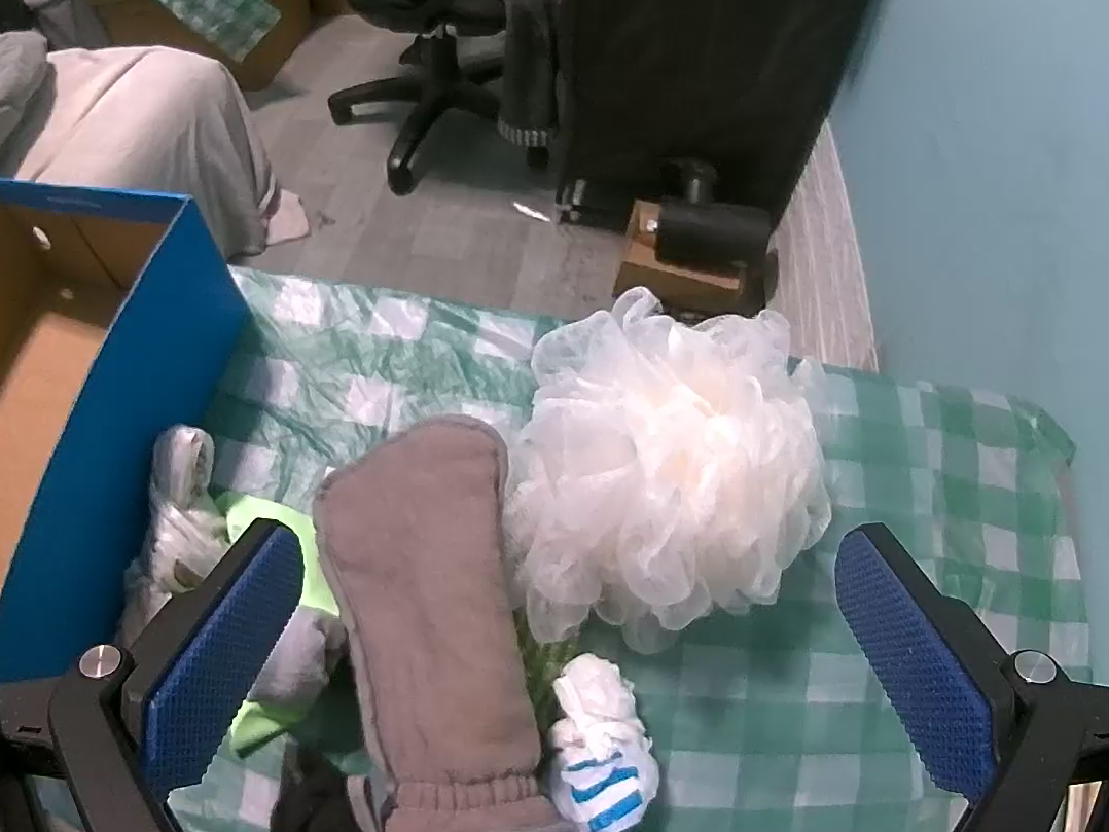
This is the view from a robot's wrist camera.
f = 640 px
Q1. To push the grey mitt away from the white bath pouf, should I put my hand on the right or left side of the grey mitt, as seen from the camera?
A1. Right.

Q2. In image coordinates where x increases rightward, what sign, positive or negative, does the horizontal displacement from the grey mitt to the white bath pouf have?
A2. Positive.

Q3. Measuring in pixels up from the bottom edge of the photo, is the white bath pouf at a greater height than the grey mitt?
A3. Yes.

